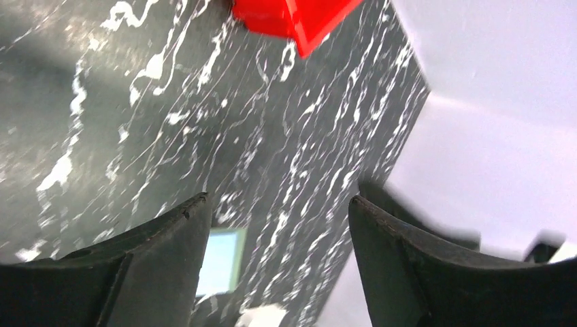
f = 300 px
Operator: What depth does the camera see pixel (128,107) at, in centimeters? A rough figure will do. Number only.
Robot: 24
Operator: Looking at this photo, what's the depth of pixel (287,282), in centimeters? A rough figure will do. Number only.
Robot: 59
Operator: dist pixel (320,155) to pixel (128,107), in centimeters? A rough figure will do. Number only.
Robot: 31
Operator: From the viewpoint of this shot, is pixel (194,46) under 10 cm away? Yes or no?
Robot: no
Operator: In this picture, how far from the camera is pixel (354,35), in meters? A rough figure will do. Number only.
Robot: 0.42
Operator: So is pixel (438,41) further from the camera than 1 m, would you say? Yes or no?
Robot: no
